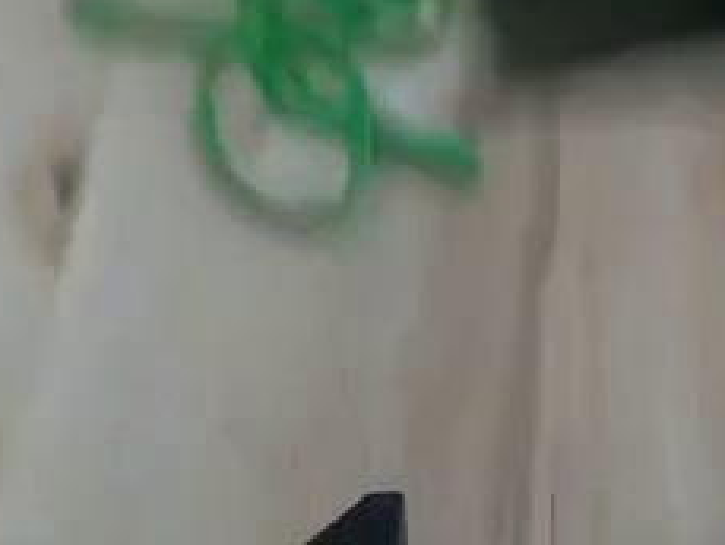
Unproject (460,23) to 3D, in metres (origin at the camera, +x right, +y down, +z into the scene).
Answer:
(0.033, -0.080, 0.340)

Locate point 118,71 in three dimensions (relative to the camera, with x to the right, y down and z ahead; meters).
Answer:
(-0.065, -0.054, 0.302)

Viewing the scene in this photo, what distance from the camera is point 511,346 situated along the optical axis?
284 mm

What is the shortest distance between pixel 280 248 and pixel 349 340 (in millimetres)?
32

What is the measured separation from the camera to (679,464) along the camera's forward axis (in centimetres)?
27.6

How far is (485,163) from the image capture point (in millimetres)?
315

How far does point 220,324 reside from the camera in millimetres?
269

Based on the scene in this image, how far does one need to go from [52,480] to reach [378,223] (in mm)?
111

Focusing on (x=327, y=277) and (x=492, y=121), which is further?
(x=492, y=121)

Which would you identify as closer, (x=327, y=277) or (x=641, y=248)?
(x=327, y=277)

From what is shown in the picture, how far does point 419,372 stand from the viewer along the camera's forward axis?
274mm

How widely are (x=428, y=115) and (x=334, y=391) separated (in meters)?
0.099

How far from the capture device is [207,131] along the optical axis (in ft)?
0.977

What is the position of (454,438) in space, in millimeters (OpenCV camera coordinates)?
(24, 43, 266)

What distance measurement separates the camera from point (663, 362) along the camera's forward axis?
292 millimetres

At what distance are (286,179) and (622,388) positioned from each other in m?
0.111

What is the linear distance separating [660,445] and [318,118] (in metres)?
0.136

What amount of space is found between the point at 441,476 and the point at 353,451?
0.93 inches

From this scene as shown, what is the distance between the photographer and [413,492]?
0.840ft

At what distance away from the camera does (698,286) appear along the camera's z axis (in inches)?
12.16
